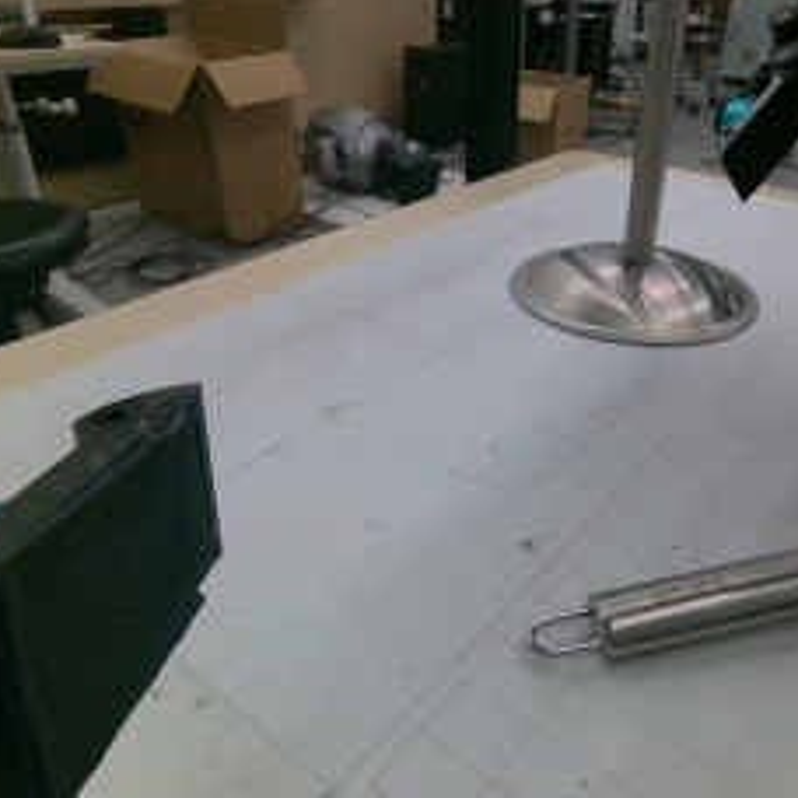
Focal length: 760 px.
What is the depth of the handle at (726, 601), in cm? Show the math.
Physical size ~ 1.8 cm
Opposite edges: (718, 567), (733, 628)
Size in the image = sqrt((733 - 718)**2 + (628 - 567)**2) = 63 px
Depth = focal length * physical size / size in the image = 760 * 1.8 / 63 = 21.7 cm
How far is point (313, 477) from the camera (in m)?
0.300
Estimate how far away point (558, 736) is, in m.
0.202
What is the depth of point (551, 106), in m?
2.649
